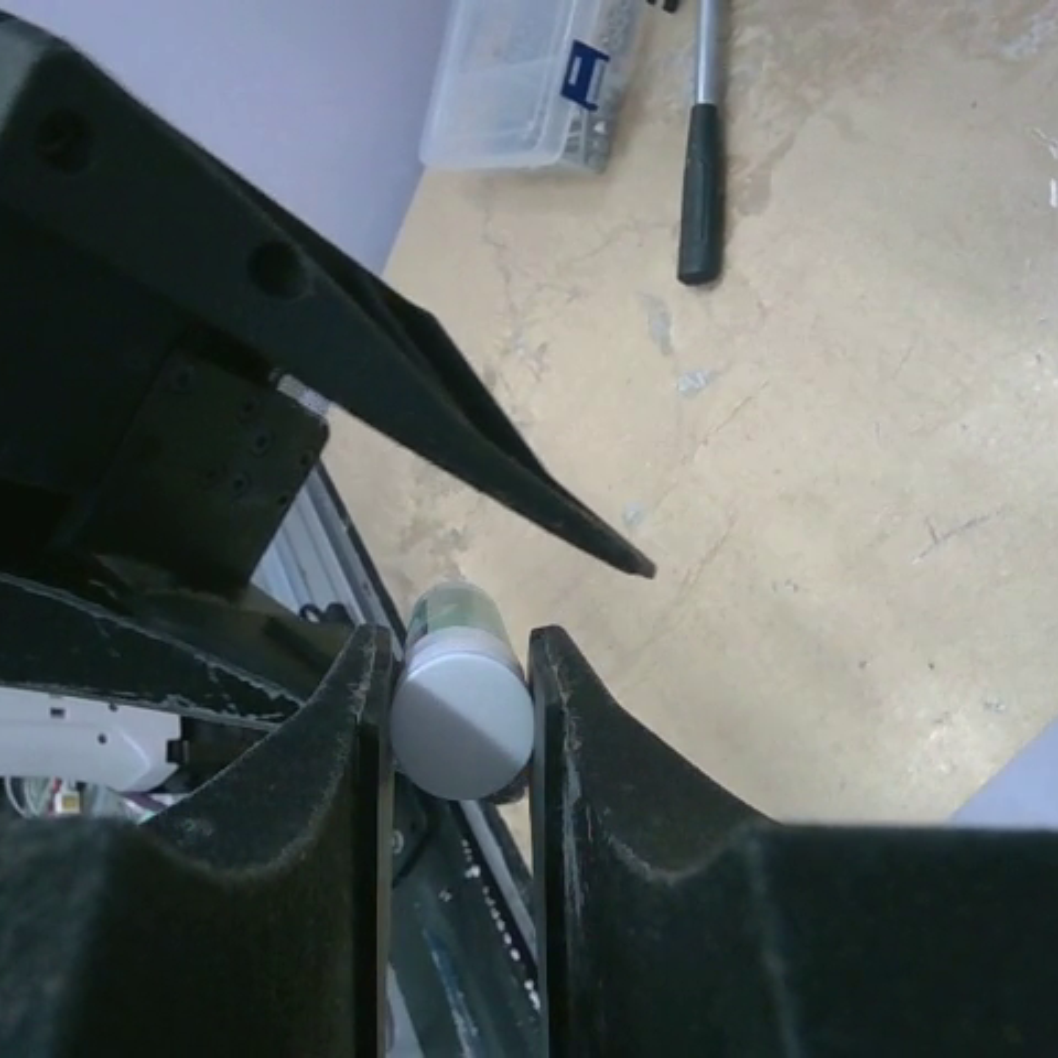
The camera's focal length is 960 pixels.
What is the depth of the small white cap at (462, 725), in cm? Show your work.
True size ≈ 2.0 cm
Edges: (462, 651), (462, 799)
Size in pixels = 799 - 651 = 148 px
Depth = focal length · true size / size in pixels = 960 · 2.0 / 148 = 13.0 cm
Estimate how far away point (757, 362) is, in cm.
40.5
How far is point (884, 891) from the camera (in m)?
0.03
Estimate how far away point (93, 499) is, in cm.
16.4
